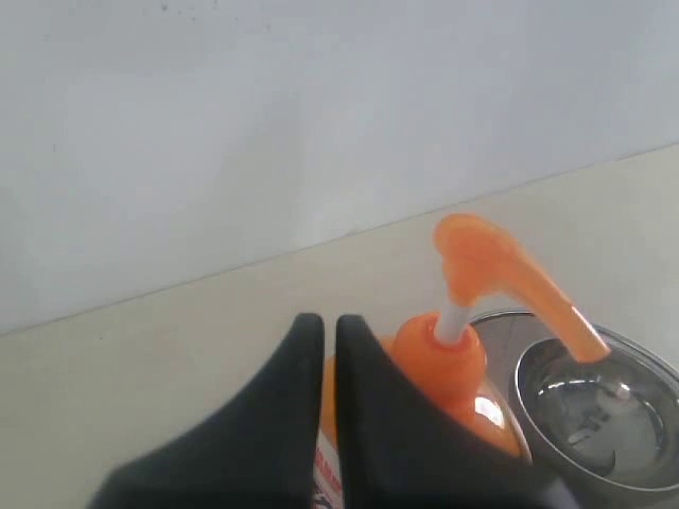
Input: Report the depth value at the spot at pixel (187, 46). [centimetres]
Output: 41.3 centimetres from the camera.
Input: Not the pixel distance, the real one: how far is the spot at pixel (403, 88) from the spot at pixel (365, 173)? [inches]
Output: approx 4.1 inches
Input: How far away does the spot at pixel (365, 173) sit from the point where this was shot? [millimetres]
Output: It's 596 millimetres away.
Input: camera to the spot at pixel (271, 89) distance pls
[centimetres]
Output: Roughly 47.2 centimetres from the viewpoint.
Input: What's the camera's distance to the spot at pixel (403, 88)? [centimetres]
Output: Close to 54.7 centimetres.
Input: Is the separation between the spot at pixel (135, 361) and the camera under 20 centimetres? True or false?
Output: false
